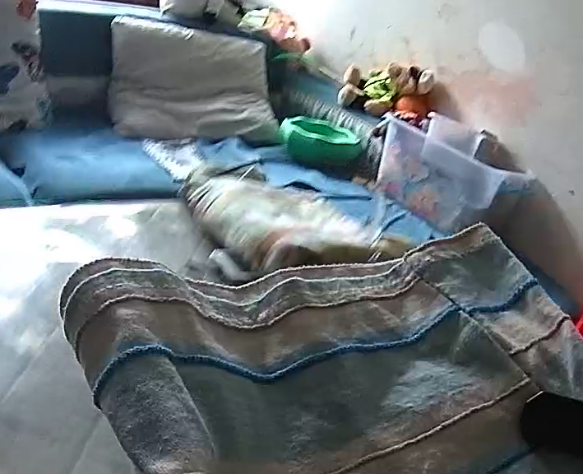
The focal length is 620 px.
Question: Point to a green bowl, then give the depth in cm. If it isn't there, say "can't see it".
Answer: column 318, row 139, 197 centimetres

Question: Pixel column 403, row 179 is how far from the camera in cm? Just the number.
Answer: 189

